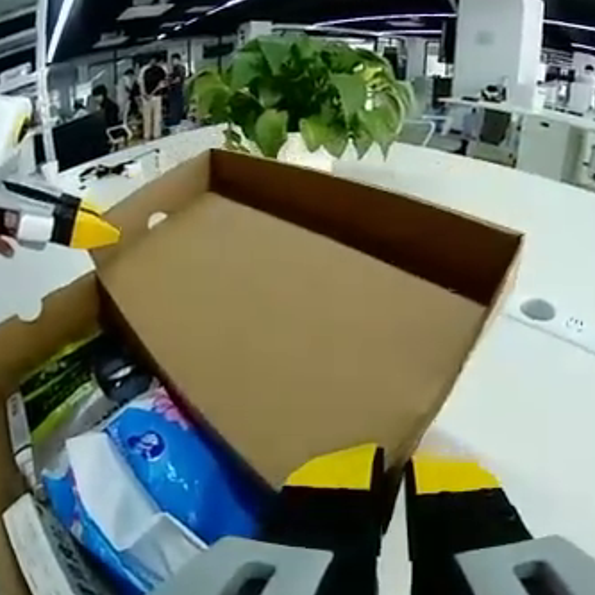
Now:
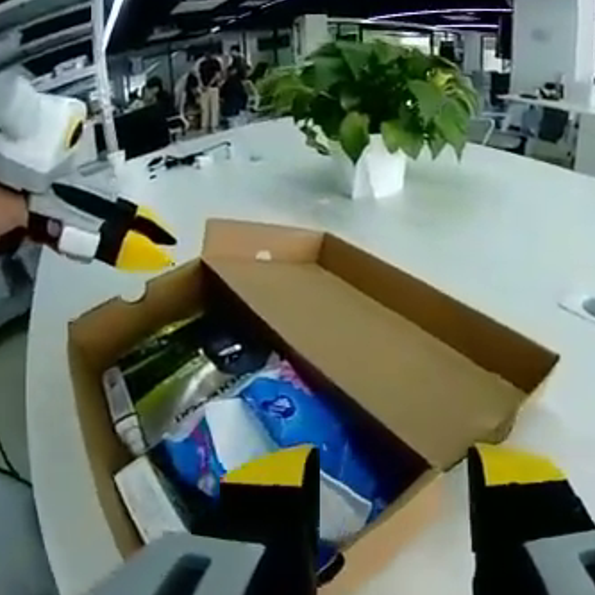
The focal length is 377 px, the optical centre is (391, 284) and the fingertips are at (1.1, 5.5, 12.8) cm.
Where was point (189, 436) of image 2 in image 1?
[66, 474]
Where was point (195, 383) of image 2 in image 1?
[82, 411]
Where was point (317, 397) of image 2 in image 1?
[193, 431]
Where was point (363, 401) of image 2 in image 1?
[234, 437]
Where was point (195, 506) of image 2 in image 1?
[79, 550]
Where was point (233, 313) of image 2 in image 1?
[123, 331]
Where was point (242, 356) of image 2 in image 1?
[129, 380]
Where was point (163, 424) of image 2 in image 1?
[50, 458]
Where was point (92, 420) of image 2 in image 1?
out of view
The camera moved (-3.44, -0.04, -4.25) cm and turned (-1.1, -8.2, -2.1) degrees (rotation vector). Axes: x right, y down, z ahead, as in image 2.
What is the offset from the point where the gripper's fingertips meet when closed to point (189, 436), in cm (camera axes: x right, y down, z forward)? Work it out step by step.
Same point in image 1: (66, 474)
Lens distortion: too large to triangulate
Depth by eye: about 18.8 cm
Right of the camera: about -12.0 cm
Down from the camera: about 9.1 cm
Offset = (right, down, depth) - fingertips = (-12.0, 9.1, 18.8) - (1.1, 5.5, 12.8) = (-13.1, 3.6, 6.0) cm
Between the fingers? no
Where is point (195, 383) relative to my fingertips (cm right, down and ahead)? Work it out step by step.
Same point in image 1: (82, 411)
Lens distortion: too large to triangulate
Depth by eye: about 25.1 cm
Right of the camera: about -14.8 cm
Down from the camera: about 7.5 cm
Offset = (right, down, depth) - fingertips = (-14.8, 7.5, 25.1) - (1.1, 5.5, 12.8) = (-15.9, 2.0, 12.3) cm
Between the fingers? no
